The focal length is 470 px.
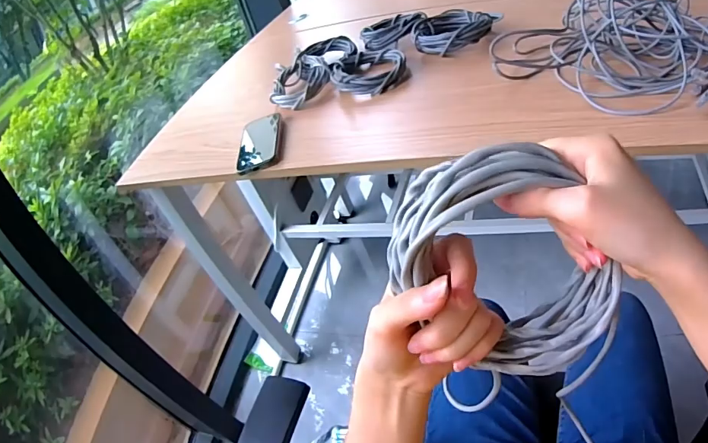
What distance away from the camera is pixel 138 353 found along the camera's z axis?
96.0cm

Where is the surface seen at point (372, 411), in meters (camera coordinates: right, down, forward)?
(0.007, 0.127, 0.299)

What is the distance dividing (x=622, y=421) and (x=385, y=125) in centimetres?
52.7

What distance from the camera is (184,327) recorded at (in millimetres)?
1443

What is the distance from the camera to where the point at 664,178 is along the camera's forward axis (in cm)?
172.4

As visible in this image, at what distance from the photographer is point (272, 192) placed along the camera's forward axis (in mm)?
1281

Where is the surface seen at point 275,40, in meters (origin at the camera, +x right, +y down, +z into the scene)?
(-0.237, -0.489, 1.229)

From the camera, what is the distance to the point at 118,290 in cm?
145.9

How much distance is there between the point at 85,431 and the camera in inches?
41.95

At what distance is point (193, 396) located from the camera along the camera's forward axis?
111.8 cm

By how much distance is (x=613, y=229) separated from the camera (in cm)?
19.7

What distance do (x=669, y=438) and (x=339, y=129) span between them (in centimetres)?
64.9

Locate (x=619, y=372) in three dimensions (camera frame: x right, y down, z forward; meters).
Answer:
(0.321, 0.197, 0.498)

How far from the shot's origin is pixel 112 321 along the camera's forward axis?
88.0 cm
